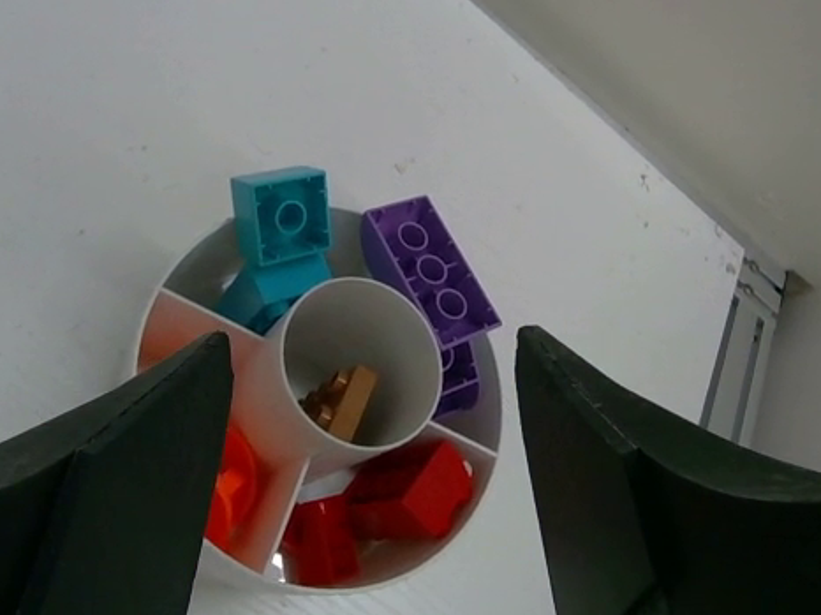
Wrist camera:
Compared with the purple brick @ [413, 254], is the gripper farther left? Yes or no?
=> yes
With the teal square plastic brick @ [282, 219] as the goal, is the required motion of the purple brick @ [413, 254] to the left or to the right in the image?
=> left
